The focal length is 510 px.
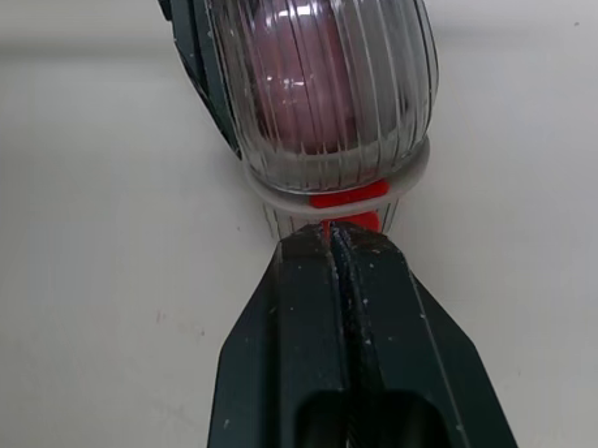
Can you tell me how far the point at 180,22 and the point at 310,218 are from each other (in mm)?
74

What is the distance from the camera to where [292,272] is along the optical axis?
0.238ft

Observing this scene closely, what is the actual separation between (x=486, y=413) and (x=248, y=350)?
0.029 metres

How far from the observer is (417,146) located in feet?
0.397

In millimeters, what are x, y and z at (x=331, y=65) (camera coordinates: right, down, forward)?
(7, -33, 106)

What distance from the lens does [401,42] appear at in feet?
0.352

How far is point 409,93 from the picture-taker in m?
0.111

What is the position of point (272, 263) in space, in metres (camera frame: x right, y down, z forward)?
(-0.004, 0.006, 0.079)

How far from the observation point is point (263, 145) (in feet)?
0.374

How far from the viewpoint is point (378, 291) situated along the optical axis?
2.72 inches

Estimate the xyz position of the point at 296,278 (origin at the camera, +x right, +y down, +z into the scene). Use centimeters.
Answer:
(0.0, 0.7, 7.1)

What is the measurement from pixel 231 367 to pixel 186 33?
113 mm

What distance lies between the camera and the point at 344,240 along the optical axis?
0.266ft

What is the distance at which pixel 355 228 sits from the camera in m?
0.087

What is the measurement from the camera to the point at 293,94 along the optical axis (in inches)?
4.24
